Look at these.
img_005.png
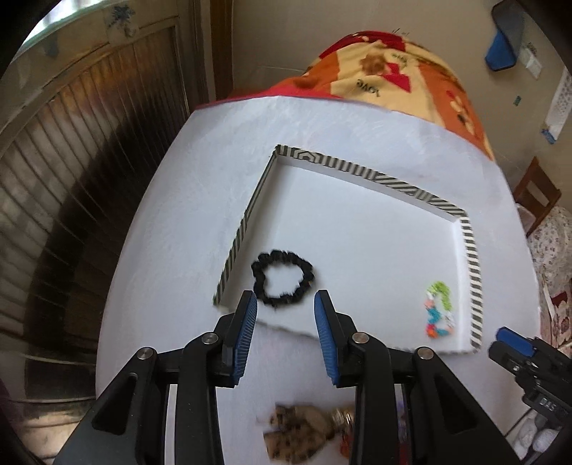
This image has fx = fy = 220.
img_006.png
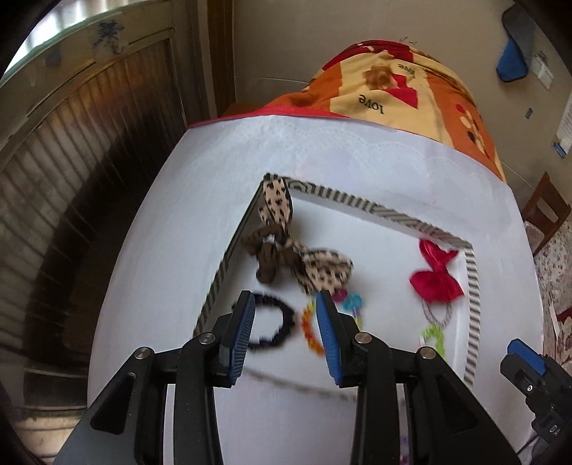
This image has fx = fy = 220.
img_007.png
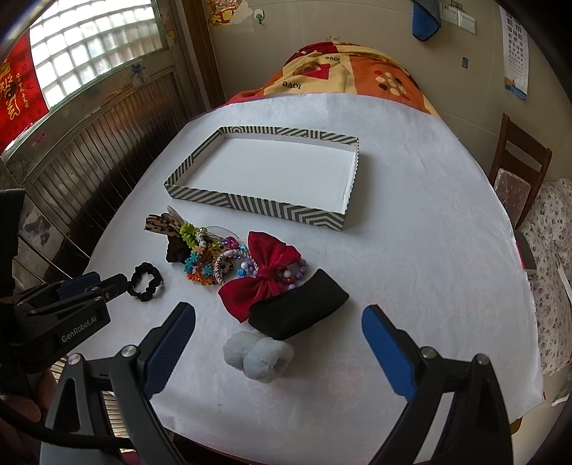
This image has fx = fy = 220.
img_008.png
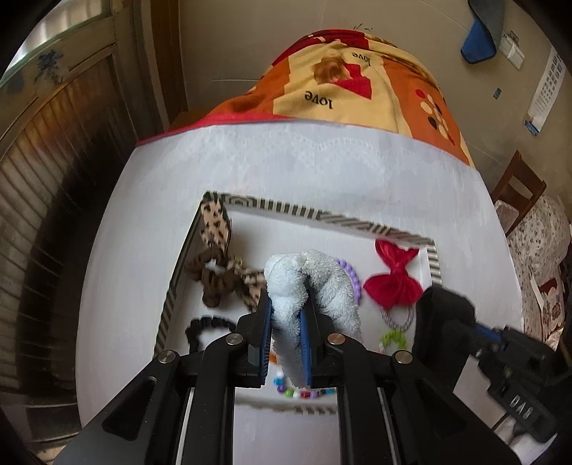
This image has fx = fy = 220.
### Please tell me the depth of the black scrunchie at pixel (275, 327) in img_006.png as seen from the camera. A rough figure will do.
~22 centimeters

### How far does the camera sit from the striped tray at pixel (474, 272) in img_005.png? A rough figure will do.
~23 centimeters

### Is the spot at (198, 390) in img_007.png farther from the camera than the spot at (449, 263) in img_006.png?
no

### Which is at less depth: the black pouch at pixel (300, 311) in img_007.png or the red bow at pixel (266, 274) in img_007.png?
the black pouch

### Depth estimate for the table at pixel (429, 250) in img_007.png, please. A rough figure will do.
~27 centimeters

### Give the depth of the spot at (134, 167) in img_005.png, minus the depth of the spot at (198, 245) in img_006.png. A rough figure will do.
9 centimeters

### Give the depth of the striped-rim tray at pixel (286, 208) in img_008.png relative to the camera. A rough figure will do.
~27 centimeters

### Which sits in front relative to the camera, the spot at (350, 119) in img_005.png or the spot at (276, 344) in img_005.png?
the spot at (276, 344) in img_005.png

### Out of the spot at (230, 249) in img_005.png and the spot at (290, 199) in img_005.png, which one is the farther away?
the spot at (290, 199) in img_005.png

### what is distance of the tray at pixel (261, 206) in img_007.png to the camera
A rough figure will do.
~32 centimeters

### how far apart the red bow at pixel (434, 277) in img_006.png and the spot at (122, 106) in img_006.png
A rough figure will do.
~55 centimeters

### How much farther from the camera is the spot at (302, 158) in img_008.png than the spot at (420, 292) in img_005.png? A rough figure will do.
6 centimeters

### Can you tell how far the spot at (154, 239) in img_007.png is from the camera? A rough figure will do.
~34 centimeters

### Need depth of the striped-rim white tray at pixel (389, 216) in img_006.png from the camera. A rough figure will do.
~27 centimeters

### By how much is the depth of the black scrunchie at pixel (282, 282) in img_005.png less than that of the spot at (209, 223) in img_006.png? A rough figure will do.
4 centimeters

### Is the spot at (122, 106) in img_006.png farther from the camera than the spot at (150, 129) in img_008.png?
no

